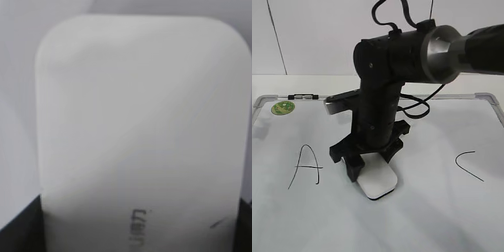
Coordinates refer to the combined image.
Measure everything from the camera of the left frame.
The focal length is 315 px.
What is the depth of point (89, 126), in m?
0.091
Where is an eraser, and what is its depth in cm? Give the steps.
Location: (144, 116)
Endpoints: (39, 162), (244, 162)
Span in the image = 244 - 39 = 205 px
Real span ≈ 6.1 cm
Distance from the camera = focal length * real span / span in the image = 315 * 6.1 / 205 = 9.4 cm
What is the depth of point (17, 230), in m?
0.088
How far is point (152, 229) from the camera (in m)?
0.098
